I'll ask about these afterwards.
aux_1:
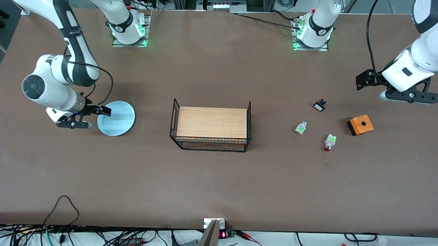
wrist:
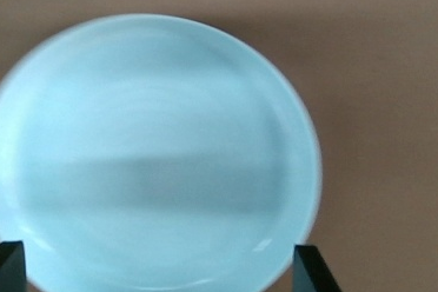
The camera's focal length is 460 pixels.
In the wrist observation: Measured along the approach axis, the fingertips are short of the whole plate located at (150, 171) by 0.101 m.
